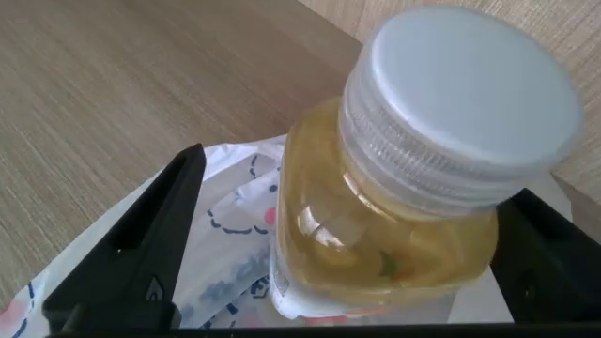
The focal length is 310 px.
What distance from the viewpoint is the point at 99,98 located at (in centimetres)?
23.1

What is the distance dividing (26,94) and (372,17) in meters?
0.268

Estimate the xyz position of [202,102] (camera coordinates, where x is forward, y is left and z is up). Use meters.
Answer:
(0.243, 0.076, 0.051)

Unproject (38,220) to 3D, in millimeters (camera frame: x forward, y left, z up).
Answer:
(182, 157, -32)

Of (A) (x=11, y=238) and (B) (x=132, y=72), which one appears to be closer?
(A) (x=11, y=238)

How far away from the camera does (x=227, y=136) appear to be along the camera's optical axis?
9.08 inches

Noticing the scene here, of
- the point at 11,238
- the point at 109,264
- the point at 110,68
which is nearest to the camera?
the point at 109,264

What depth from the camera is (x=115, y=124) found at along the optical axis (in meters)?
0.222

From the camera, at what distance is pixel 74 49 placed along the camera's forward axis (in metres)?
0.252

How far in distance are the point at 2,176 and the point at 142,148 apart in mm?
84

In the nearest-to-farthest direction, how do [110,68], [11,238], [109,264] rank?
[109,264]
[11,238]
[110,68]

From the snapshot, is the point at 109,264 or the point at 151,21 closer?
the point at 109,264

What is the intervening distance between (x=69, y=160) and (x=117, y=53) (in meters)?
0.105

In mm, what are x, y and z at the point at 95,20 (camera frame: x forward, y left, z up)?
(272, 183, 133)

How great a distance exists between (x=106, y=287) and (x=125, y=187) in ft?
0.502

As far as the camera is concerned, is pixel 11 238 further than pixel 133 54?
No

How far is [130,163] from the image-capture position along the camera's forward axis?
20.9 centimetres

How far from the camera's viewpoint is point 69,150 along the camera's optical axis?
20.7 centimetres

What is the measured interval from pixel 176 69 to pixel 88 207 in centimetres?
13.0

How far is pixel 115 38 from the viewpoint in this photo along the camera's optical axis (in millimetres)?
264

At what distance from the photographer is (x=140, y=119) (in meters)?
0.227

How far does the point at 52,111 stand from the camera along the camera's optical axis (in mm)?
220

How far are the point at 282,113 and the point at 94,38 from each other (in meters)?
0.177
